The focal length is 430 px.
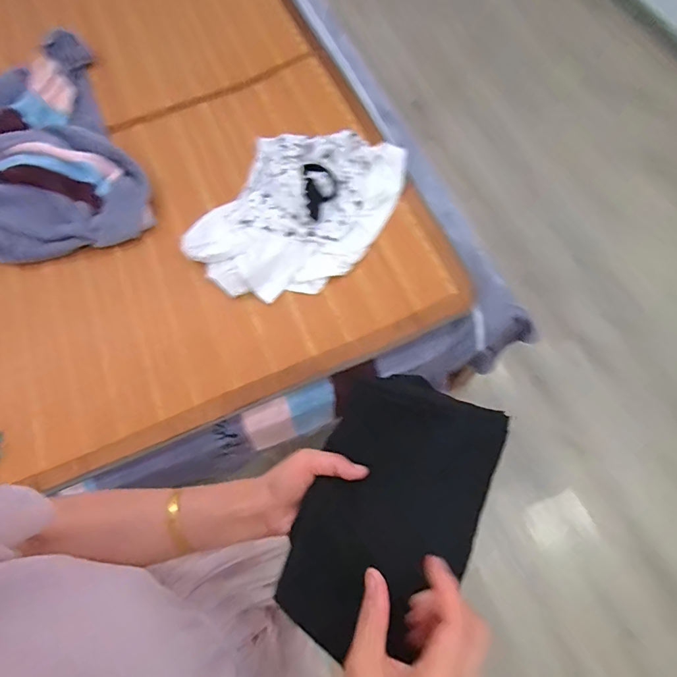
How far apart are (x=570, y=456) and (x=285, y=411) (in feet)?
3.145

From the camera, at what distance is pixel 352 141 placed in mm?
1029

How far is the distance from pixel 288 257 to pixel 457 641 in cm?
81.6

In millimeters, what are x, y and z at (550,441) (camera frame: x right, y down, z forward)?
(678, 330, 1386)

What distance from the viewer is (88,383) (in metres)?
0.947

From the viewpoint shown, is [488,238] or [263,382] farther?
[488,238]

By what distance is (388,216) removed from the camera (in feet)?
3.337

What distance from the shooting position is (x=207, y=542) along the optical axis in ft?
1.228

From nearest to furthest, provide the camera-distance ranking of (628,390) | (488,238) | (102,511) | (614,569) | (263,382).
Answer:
(102,511) → (263,382) → (614,569) → (628,390) → (488,238)

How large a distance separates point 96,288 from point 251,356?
0.428 metres

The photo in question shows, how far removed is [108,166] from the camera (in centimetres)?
100.9

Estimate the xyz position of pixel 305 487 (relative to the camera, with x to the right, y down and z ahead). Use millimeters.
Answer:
(-29, 130, 380)

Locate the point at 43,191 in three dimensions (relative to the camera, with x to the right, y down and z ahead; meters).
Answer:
(-0.667, -0.333, 0.980)

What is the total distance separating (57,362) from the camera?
0.975 m

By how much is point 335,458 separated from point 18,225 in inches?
40.02

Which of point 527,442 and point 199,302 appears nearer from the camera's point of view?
point 199,302

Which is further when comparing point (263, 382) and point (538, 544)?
point (538, 544)

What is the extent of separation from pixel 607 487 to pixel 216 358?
3.860 feet

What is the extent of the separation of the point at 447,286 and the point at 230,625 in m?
0.726

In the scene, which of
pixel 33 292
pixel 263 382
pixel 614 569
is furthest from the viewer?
pixel 614 569

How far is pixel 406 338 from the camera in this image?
0.930 metres

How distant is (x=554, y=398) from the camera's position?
1.429 m

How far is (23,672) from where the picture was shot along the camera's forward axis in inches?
7.19
